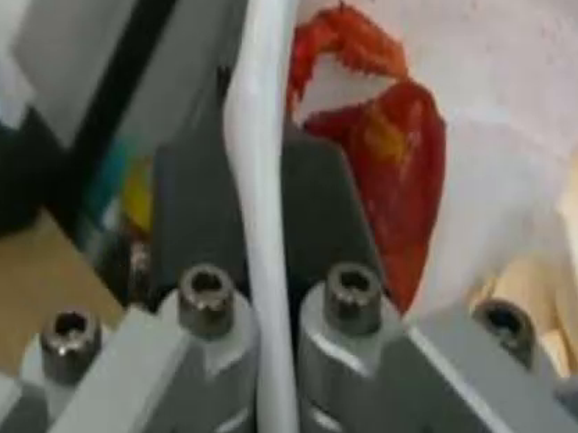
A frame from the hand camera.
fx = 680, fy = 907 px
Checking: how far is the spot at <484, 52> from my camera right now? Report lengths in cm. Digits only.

21.3

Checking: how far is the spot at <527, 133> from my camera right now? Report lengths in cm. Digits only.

21.6

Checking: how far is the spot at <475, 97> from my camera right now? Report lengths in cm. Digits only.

21.2

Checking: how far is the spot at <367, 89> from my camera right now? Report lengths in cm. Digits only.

19.2

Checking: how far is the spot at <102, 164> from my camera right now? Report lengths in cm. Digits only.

109.8

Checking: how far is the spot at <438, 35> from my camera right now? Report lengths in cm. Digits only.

20.7

